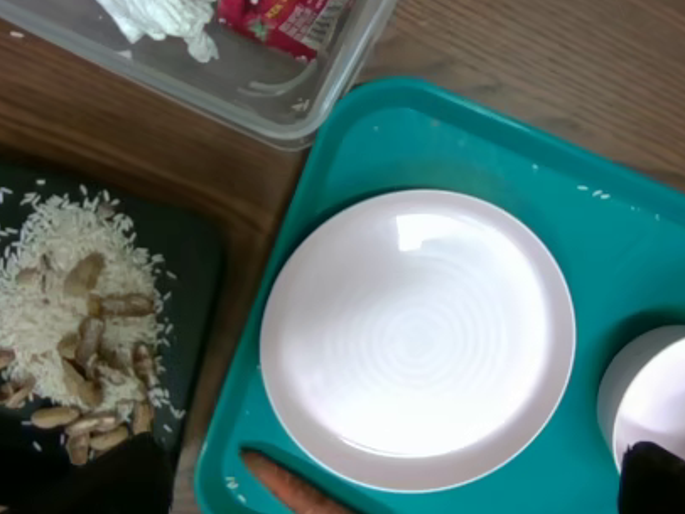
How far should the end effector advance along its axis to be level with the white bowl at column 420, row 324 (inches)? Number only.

8.6

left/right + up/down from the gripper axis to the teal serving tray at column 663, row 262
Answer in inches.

right 6.7, down 3.0

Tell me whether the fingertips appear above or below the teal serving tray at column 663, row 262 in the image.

below

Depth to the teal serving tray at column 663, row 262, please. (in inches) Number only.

13.8

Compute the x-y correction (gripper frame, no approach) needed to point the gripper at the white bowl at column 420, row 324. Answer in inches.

right 0.6, down 4.2

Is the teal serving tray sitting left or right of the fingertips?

right

